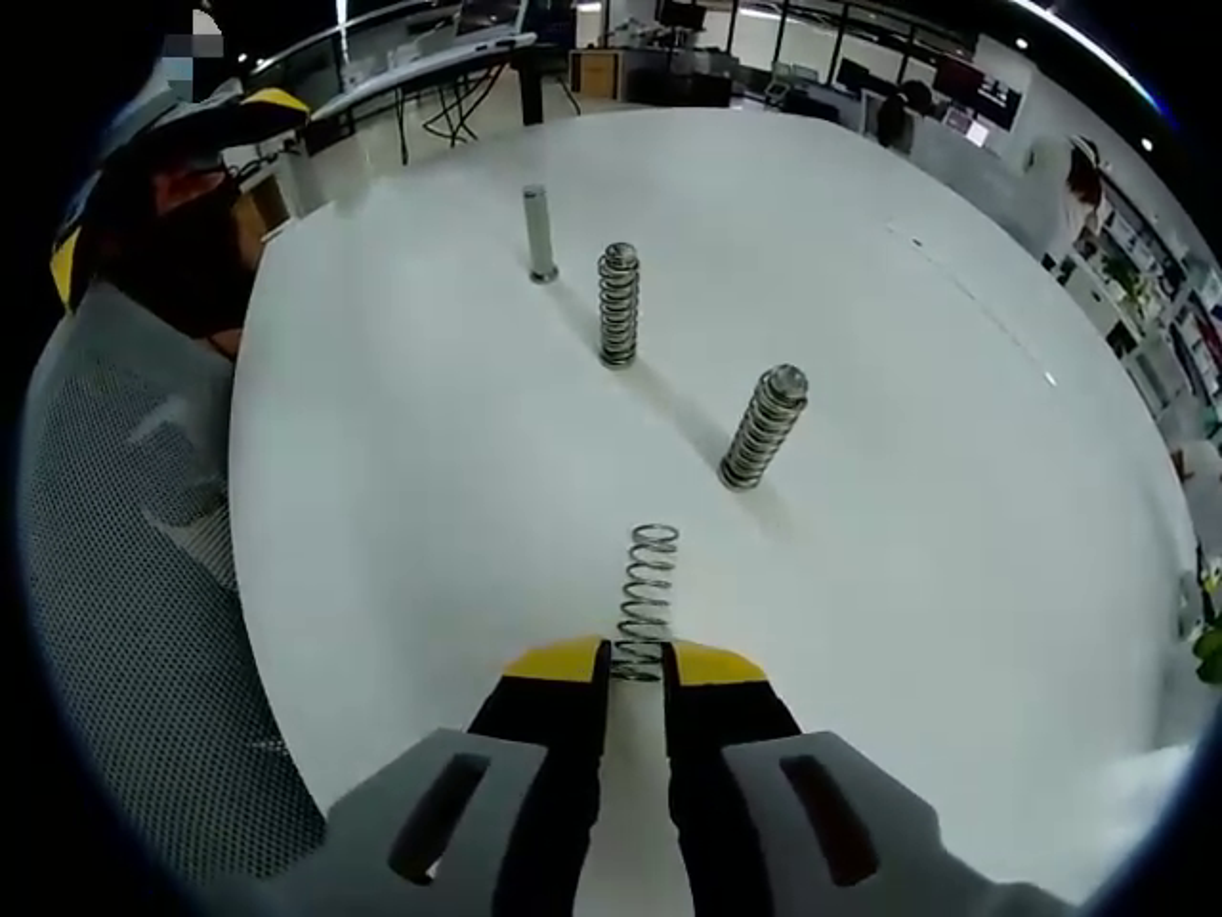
Operator: Measure the width of the coil located at (x=778, y=400) from the image. A rough figure will do.
Robot: About 14mm
Operator: Which one is closer to the lens, the spring located at (x=642, y=629) or the coil located at (x=778, y=400), in this image?
Robot: The coil
